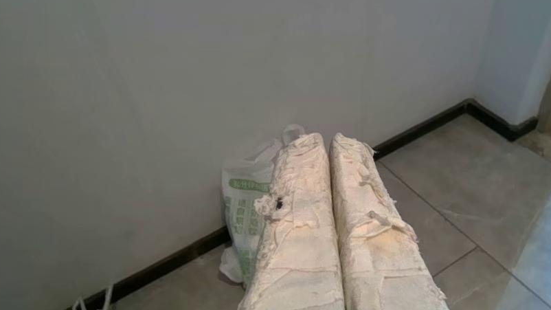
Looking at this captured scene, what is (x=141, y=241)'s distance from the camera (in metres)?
0.97

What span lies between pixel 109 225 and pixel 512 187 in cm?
99.0

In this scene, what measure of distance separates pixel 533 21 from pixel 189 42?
85.6 centimetres

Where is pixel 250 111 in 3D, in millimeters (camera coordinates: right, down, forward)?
(-53, -88, 933)

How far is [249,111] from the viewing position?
93.3cm

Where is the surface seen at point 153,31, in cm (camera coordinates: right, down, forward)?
(-19.8, -19.9, 73.4)

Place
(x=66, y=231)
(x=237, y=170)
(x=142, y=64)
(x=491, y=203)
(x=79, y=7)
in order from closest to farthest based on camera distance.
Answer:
1. (x=79, y=7)
2. (x=142, y=64)
3. (x=66, y=231)
4. (x=237, y=170)
5. (x=491, y=203)

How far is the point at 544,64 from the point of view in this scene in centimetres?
114.3

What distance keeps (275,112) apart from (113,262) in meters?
0.48

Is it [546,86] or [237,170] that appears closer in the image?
[237,170]

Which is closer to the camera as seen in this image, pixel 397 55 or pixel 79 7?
pixel 79 7

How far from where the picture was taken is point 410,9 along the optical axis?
1.01 meters

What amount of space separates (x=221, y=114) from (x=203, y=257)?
0.39m

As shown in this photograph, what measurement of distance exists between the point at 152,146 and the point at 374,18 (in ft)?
1.78

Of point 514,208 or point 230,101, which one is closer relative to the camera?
point 230,101

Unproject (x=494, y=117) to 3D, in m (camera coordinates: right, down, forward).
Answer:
(0.646, -0.108, 1.302)

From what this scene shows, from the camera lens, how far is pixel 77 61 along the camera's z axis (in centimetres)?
69.8

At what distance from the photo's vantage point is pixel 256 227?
946 mm

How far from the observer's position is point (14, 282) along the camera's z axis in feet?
2.81

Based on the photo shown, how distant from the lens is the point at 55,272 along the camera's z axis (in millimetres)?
894

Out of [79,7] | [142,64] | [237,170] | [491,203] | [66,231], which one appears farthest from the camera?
[491,203]

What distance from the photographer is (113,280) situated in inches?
39.08

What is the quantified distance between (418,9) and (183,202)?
2.258ft
